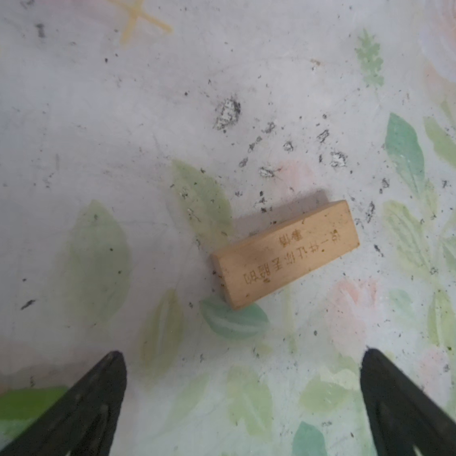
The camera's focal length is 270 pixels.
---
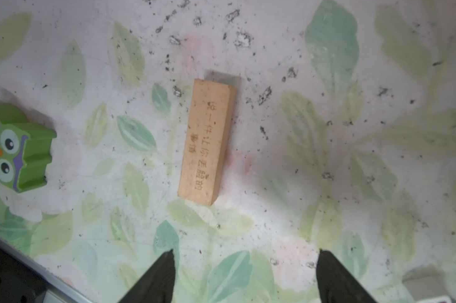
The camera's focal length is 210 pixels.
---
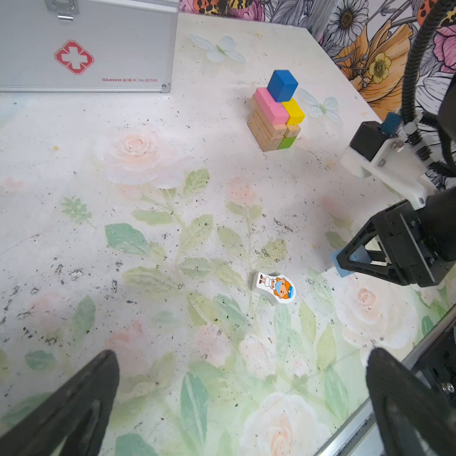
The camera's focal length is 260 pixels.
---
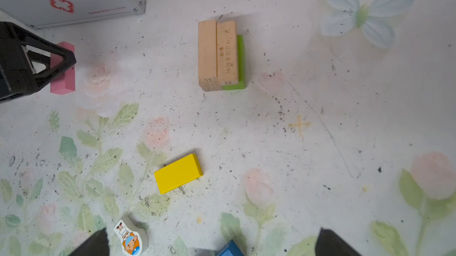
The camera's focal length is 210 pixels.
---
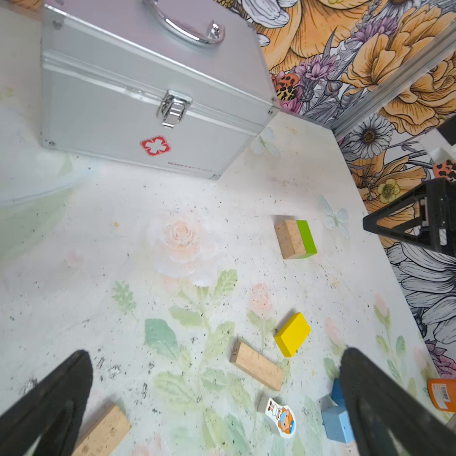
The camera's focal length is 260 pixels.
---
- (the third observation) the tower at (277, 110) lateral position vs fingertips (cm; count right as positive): 5.5
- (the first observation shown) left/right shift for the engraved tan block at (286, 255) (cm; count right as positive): 2.1
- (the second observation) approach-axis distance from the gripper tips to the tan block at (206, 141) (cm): 6.0
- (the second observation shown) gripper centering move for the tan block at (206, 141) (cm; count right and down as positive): -2.3, -2.8
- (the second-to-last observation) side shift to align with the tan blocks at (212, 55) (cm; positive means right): 0.2
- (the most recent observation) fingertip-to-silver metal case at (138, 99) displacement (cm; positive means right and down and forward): -8.1, -7.2, 23.6
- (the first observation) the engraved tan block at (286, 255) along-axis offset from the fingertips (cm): 4.6
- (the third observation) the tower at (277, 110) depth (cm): 38.8
